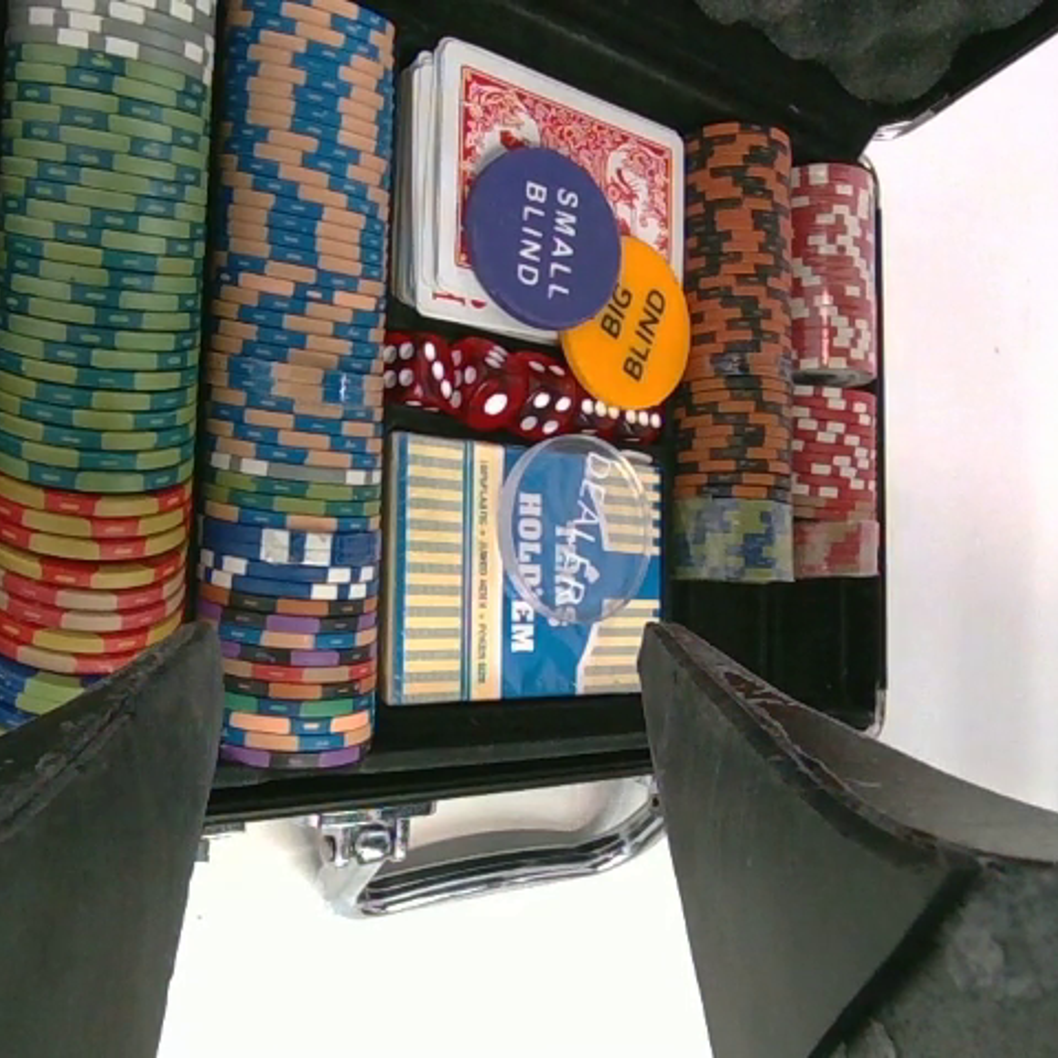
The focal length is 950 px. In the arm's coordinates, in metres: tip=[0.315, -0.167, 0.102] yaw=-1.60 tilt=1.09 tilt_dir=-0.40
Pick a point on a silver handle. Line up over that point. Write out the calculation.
Silver handle: pixel (486, 865)
Spot straight below the gripper: (289, 638)
Offset right in the image ≈ 0.081 m
Offset up in the image ≈ -0.066 m
Image right, in the arm's axes = (cos(yaw), sin(yaw)) = (cos(-1.60), sin(-1.60)) = (-0.029, -1.000)
Image up, in the arm's axes = (-sin(yaw), cos(yaw)) = (1.000, -0.029)
Move = offset right · image right + offset up · image up = 0.081 · (-0.029, -1.000) + (-0.066) · (1.000, -0.029) = (-0.068, -0.079) m
New position = tip + move = (0.315, -0.167) + (-0.068, -0.079) = (0.247, -0.246) m
Length of the move = √((-0.068)² + (-0.079)²) = 0.104 m
Lined up already (within 0.02 m)? 0.104 ≥ 0.02, so no
